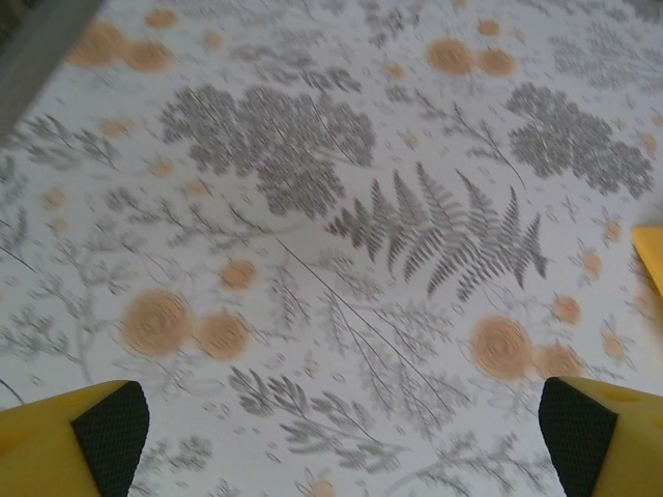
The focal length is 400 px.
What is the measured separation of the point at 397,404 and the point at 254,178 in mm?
175

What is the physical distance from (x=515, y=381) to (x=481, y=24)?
11.89 inches

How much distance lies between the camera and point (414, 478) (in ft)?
0.753

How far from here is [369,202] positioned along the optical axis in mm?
285

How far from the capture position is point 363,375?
245 mm

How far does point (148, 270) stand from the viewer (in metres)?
0.252

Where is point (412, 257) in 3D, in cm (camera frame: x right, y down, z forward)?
(5.3, 0.6, 27.5)

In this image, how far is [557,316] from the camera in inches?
10.71

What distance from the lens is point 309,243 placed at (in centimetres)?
27.0

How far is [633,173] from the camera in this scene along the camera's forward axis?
320mm

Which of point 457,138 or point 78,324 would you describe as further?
point 457,138

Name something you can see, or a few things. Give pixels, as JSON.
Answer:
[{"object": "paper plane", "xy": [651, 259]}]

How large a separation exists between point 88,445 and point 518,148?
0.328m

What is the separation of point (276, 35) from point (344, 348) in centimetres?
25.3

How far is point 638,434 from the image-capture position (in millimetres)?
64

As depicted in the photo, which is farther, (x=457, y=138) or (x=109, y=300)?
(x=457, y=138)

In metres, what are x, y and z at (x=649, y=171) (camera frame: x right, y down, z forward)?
(0.253, -0.063, 0.322)

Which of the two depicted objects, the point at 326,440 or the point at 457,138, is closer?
the point at 326,440
